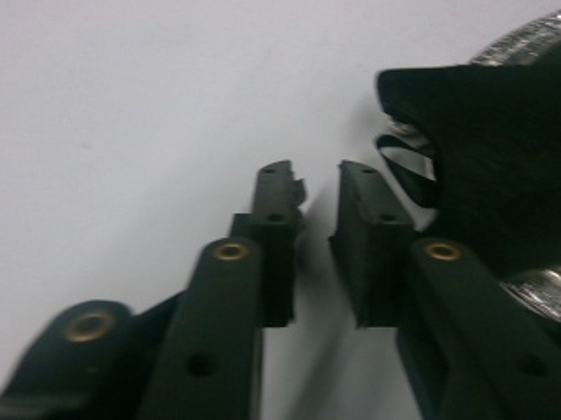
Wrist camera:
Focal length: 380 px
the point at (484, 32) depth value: 5.4 in
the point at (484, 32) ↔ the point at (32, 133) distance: 6.8 in
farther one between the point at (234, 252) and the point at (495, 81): The point at (495, 81)
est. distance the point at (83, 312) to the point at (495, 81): 4.4 in
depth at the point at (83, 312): 2.5 in
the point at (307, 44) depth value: 5.8 in
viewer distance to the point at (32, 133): 5.7 in
